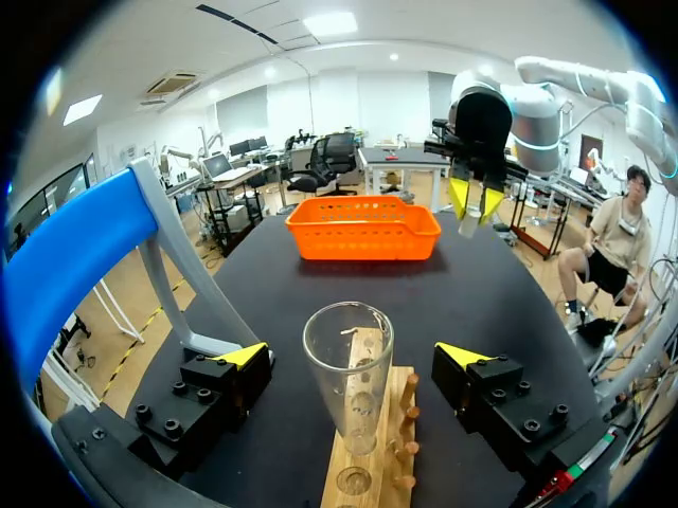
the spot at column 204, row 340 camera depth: 27.0 cm.
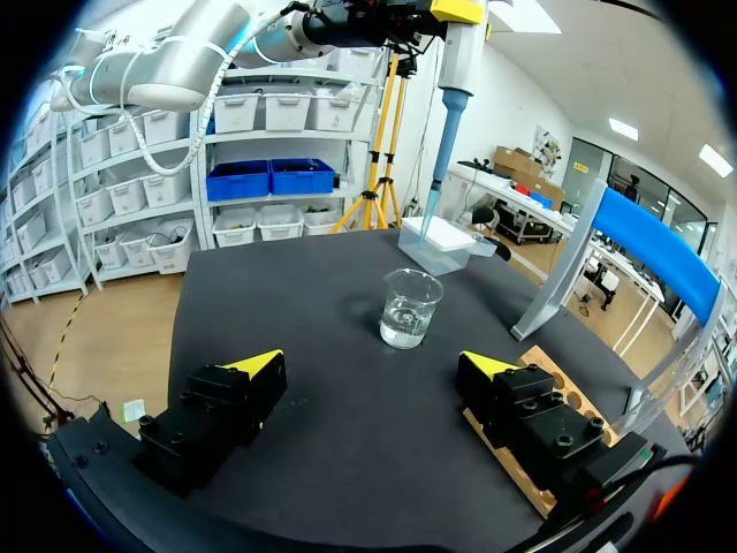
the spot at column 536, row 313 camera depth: 30.4 cm.
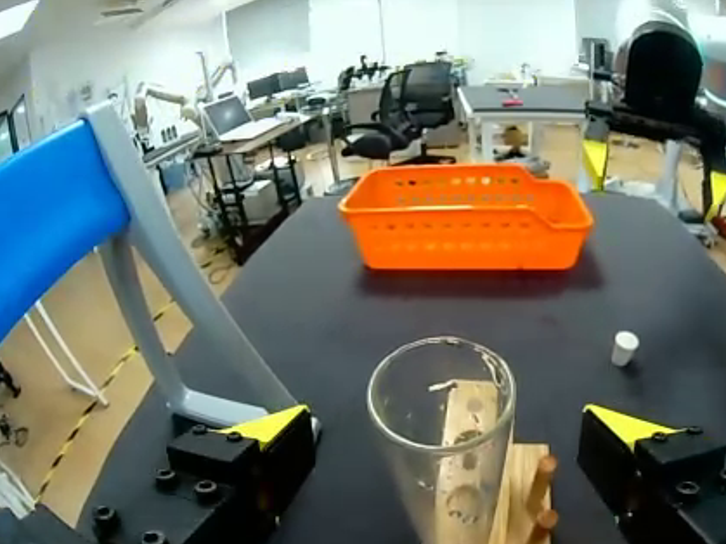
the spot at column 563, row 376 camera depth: 27.1 cm.
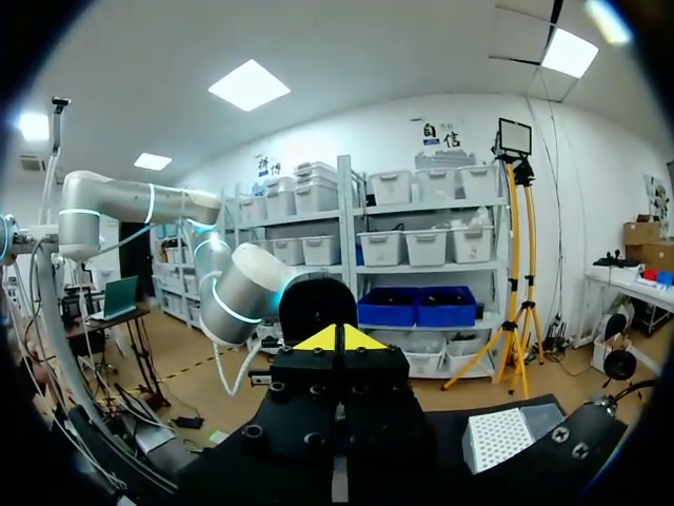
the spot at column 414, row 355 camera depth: 136.0 cm.
